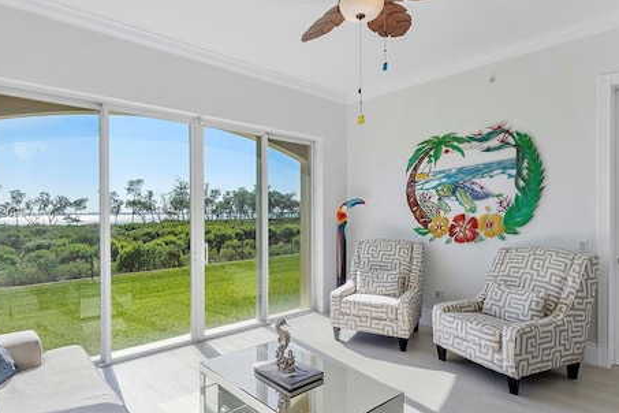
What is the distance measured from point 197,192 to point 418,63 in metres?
2.55

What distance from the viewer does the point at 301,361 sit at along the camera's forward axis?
224 cm

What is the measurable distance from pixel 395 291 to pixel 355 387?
6.47 feet

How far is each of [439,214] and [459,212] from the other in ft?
0.67

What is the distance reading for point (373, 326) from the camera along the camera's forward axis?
356 cm

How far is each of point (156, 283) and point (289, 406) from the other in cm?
214

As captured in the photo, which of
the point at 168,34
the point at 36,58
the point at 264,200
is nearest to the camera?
the point at 36,58

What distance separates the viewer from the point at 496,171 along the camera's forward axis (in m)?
3.75

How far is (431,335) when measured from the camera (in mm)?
3903

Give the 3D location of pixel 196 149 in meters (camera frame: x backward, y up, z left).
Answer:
(-3.64, 0.54, 1.10)

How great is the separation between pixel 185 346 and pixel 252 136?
2.26m

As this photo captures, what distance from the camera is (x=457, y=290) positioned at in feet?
13.1

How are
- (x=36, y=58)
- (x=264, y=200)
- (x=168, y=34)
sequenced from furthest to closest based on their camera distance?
(x=264, y=200) > (x=168, y=34) > (x=36, y=58)

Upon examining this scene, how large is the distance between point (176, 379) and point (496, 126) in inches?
140

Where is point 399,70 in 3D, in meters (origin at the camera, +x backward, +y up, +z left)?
(-4.16, 1.44, -0.94)

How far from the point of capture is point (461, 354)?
3.04 meters

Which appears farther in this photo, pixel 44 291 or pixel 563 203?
pixel 563 203

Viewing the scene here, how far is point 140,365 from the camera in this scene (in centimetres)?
304

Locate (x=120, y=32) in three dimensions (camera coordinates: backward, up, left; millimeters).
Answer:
(-3020, 1392, 1515)

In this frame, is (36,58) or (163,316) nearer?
(36,58)

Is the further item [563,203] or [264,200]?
[264,200]

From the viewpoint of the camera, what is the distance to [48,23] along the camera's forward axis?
107 inches

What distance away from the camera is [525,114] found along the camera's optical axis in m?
3.61
